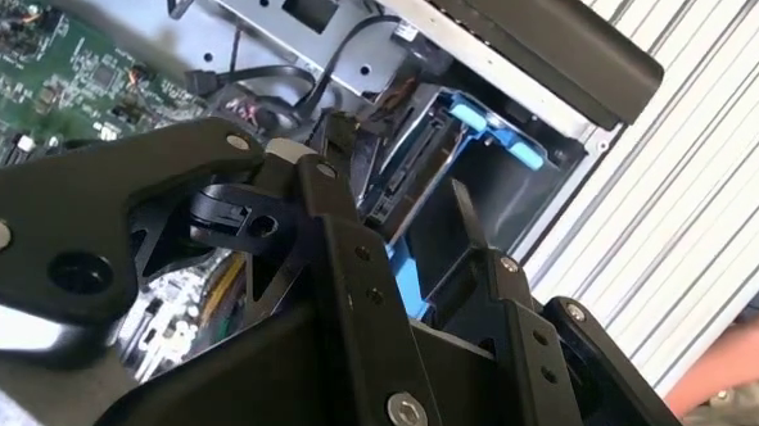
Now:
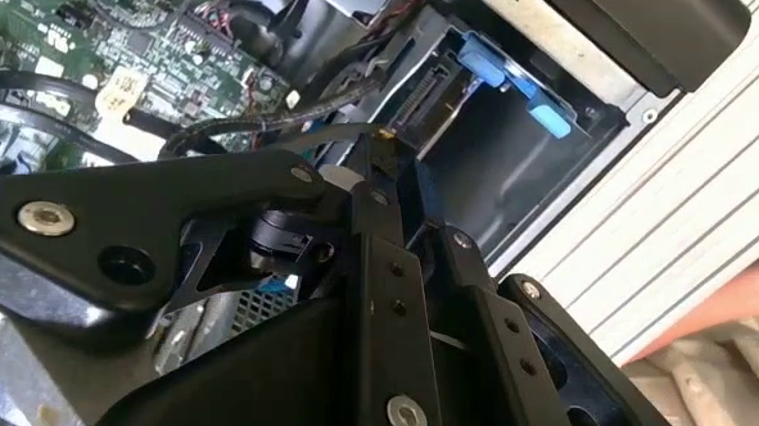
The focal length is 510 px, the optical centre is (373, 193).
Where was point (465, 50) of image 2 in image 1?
[455, 104]
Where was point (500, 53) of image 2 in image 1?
[482, 107]
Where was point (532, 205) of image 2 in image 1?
[519, 232]
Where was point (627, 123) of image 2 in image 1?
[586, 153]
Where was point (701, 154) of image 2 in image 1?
[669, 212]
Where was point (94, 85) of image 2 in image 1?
hidden
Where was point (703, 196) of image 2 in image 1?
[678, 251]
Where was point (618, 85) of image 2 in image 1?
[574, 122]
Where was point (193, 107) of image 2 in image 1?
hidden
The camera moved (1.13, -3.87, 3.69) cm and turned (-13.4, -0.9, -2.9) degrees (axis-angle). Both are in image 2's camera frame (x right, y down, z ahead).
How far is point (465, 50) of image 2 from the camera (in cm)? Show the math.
In image 1: (455, 104)
Lens distortion: small
With the camera's turn undone = (455, 104) rotated by (13.4, 0.9, 2.9) degrees = (477, -22)
Parallax in y = -22 - 50 = -72 px
Pixels from centre = -22 - 193 = -215 px
Depth = (focal length · move down - pixels from centre · move ahead) / parallax = (510 · (-3.87) - (-215) · 3.69) / (-72) = (-1973.7 - (-793.35)) / (-72) = -1180.35 / (-72) = 16.4 cm
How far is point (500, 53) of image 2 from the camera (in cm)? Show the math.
In image 1: (482, 107)
Lens distortion: small
With the camera's turn undone = (482, 107) rotated by (13.4, 0.9, 2.9) degrees = (506, -17)
Parallax in y = -17 - 53 = -70 px
Pixels from centre = -17 - 193 = -210 px
Depth = (focal length · move down - pixels from centre · move ahead) / parallax = (510 · (-3.87) - (-210) · 3.69) / (-70) = (-1973.7 - (-774.9)) / (-70) = -1198.8 / (-70) = 17.1 cm
